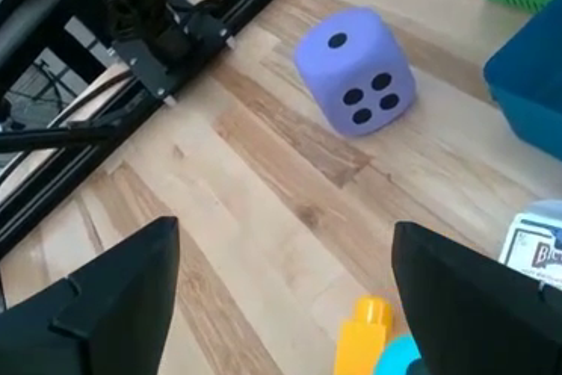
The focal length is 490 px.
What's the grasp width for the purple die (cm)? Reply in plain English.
Just about 7.7 centimetres.

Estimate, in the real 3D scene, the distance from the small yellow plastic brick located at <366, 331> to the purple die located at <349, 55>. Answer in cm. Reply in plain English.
Roughly 20.7 centimetres in a straight line.

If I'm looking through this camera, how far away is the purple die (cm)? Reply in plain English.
39.0 centimetres or so.

